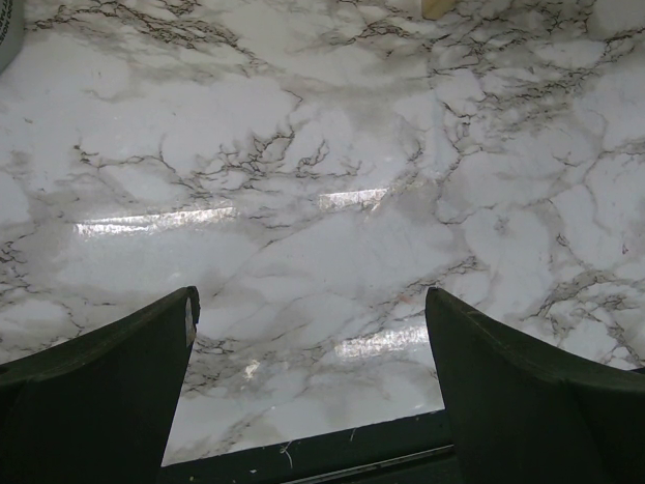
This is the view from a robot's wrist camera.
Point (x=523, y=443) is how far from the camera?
7.5 cm.
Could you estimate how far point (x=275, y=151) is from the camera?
30.0 cm.
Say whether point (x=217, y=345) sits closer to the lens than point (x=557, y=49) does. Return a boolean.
True
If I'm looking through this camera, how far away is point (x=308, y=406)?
29.6 cm.
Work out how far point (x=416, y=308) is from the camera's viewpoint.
31.7 cm.
